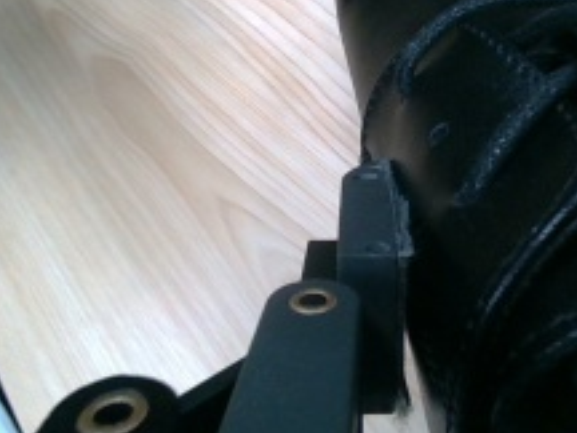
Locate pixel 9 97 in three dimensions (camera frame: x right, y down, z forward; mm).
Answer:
(-151, -66, 341)

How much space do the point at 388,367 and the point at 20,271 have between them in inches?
10.01

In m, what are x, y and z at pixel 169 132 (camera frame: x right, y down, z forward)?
(-0.052, -0.038, 0.268)

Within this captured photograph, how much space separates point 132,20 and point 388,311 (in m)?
0.270

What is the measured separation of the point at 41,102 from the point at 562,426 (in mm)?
316

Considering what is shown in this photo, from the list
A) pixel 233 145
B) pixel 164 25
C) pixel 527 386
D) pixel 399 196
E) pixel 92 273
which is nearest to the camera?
pixel 527 386

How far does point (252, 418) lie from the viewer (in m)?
0.058

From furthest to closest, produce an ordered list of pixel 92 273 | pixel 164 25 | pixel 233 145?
pixel 164 25 > pixel 92 273 > pixel 233 145

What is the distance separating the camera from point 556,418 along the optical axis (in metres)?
0.068

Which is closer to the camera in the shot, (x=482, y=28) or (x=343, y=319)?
(x=343, y=319)

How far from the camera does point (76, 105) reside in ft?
1.011

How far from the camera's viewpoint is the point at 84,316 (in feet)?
0.867

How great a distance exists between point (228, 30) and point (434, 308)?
0.709ft

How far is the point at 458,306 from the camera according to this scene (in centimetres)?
7.5

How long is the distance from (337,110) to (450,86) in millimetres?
132

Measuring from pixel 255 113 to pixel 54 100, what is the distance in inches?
5.16

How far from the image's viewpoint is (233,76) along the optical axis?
10.13 inches

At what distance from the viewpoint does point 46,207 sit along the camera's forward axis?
0.298 metres

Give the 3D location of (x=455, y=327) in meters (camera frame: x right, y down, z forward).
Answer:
(0.022, 0.015, 0.075)

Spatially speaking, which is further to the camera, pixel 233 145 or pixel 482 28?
pixel 233 145

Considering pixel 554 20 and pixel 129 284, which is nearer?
pixel 554 20

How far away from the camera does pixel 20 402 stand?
27.1 cm

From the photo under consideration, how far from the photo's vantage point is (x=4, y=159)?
32.7cm
